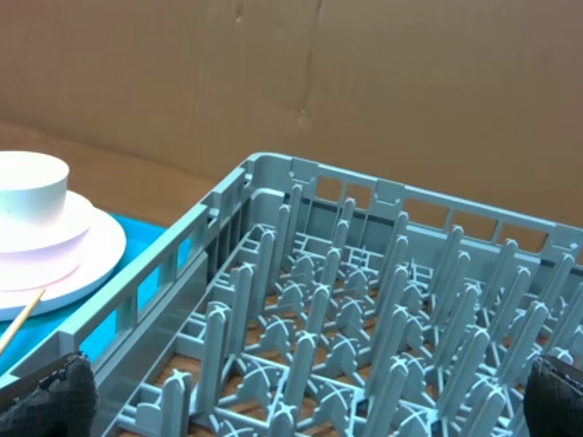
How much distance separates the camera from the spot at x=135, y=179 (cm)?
Approximately 62.3 cm.
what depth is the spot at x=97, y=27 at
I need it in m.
It's roughly 0.633 m from the lens.
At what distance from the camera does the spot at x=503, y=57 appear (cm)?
Depth: 49.7 cm.
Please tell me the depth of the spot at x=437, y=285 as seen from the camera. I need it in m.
It's 0.456 m away.
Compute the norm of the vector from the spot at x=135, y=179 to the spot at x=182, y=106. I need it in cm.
roughly 12.2 cm
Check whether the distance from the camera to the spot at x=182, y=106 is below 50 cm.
nope
